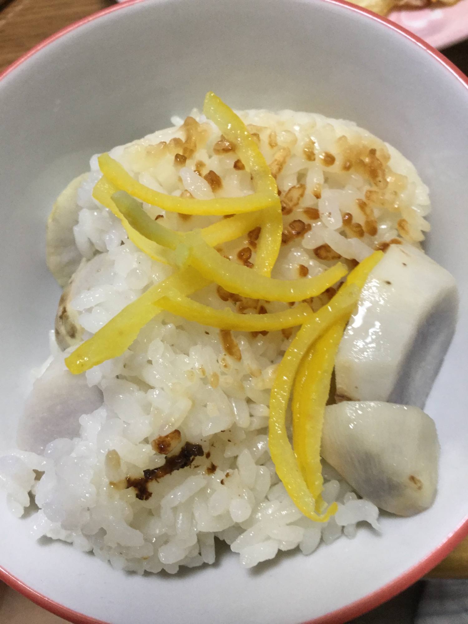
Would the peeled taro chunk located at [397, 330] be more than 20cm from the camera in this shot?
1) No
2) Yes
1) No
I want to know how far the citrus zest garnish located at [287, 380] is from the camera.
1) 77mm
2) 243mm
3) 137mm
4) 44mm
3) 137mm
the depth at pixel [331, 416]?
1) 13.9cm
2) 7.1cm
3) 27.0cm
1) 13.9cm
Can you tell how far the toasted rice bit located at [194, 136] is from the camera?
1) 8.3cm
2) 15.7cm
2) 15.7cm
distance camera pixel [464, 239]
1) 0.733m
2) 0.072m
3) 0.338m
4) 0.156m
4) 0.156m
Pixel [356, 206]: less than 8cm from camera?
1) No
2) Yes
1) No
